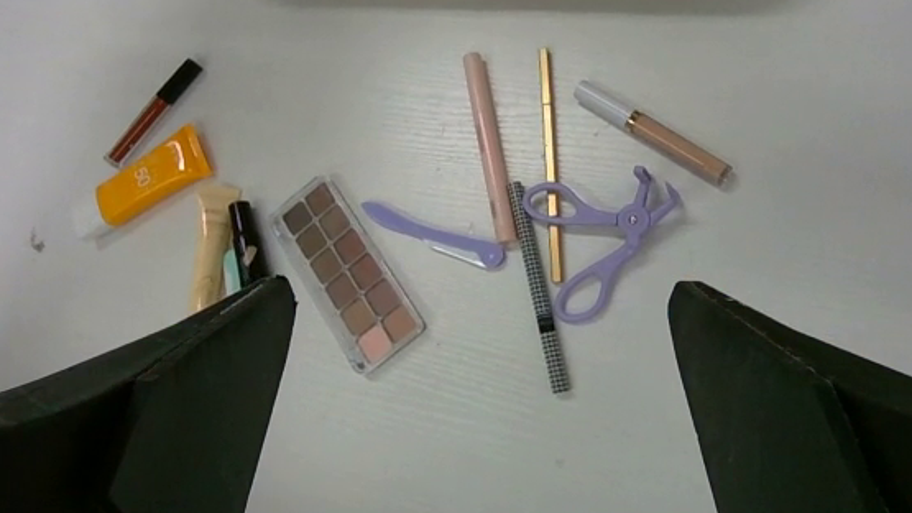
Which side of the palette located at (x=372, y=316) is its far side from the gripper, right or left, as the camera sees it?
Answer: Left.
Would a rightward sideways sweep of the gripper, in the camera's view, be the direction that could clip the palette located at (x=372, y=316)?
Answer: No.
